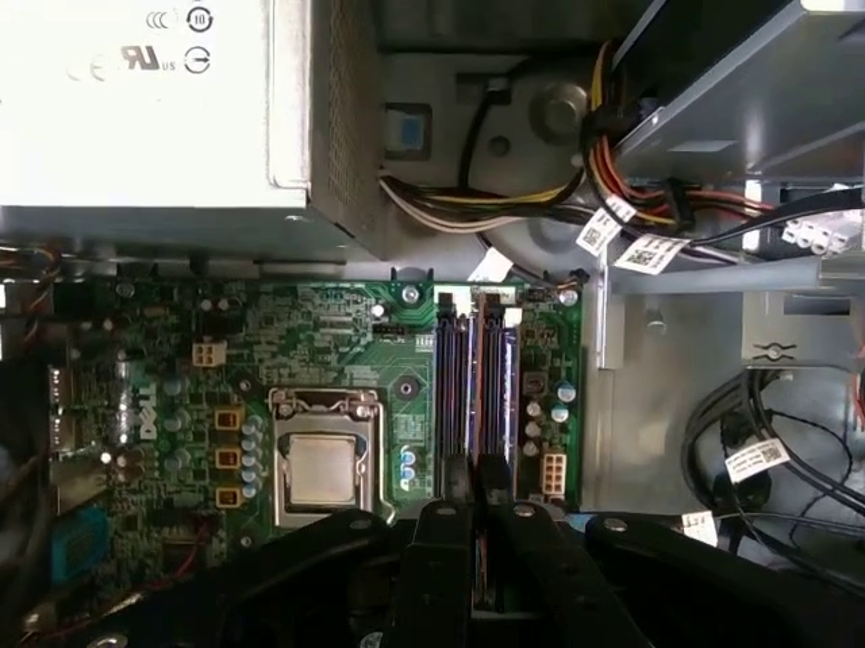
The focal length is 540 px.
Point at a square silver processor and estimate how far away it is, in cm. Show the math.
Location: (322, 471)
Endpoints: (321, 435), (321, 505)
Size in the image = 505 - 435 = 70 px
Real size ~ 3.3 cm
Depth = focal length * real size / size in the image = 540 * 3.3 / 70 = 25.5 cm
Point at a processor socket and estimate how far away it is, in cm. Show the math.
Location: (329, 431)
Endpoints: (274, 458), (381, 453)
Size in the image = sqrt((381 - 274)**2 + (458 - 453)**2) = 107 px
Real size ~ 4.9 cm
Depth = focal length * real size / size in the image = 540 * 4.9 / 107 = 24.7 cm
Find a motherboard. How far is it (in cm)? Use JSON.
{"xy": [230, 412], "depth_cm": 24.2}
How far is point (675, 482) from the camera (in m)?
0.269
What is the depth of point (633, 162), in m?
0.209
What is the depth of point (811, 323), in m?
0.204
